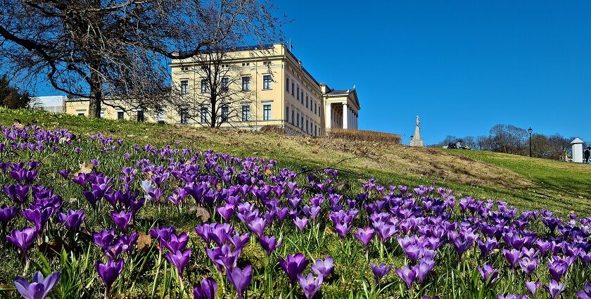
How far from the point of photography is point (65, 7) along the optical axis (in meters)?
14.2

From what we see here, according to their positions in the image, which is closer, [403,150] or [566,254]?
[566,254]

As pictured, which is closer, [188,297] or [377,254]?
[188,297]

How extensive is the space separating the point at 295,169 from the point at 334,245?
168 inches

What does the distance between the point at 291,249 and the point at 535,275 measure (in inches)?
47.7

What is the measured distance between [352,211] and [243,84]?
55260 mm

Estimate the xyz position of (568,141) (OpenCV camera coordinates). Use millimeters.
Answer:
(49312, -1396, 78250)

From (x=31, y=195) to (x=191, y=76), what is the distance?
51.9m

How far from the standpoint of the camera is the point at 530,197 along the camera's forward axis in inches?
386

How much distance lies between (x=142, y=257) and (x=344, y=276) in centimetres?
87

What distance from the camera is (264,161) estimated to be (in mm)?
6527

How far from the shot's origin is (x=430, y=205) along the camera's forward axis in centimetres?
332

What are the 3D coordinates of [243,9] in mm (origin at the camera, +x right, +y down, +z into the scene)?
(-2023, -5477, 16969)

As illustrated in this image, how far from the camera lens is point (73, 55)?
14898mm

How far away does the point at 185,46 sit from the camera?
17.9 m

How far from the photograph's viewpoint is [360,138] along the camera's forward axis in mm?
36406

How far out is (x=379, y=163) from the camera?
13148 mm

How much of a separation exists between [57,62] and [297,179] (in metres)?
16.0

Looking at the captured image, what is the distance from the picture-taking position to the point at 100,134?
26.7 feet

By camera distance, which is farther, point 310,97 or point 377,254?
point 310,97

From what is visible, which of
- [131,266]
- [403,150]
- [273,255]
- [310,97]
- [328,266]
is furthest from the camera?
[310,97]

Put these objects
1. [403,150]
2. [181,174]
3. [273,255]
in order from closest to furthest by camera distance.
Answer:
[273,255], [181,174], [403,150]

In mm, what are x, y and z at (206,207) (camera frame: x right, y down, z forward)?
(-594, 389, 2893)
